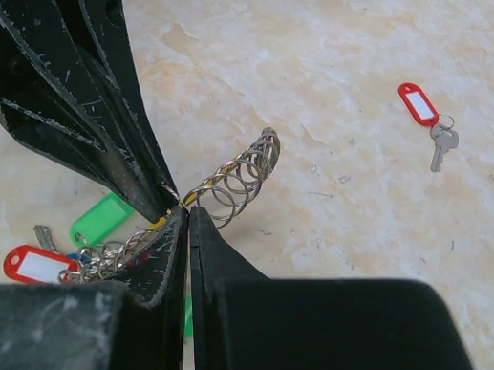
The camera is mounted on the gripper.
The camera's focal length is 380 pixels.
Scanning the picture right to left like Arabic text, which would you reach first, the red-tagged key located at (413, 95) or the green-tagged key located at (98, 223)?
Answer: the red-tagged key
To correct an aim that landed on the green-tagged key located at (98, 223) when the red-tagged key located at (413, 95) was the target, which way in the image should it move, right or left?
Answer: right
